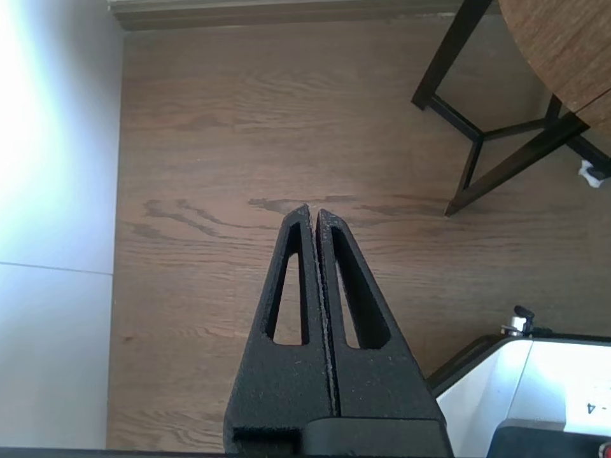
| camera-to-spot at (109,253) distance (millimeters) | 759 |
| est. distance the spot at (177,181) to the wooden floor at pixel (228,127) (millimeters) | 145 |
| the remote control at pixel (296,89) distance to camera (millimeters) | Not in the image |
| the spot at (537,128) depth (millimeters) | 753 |
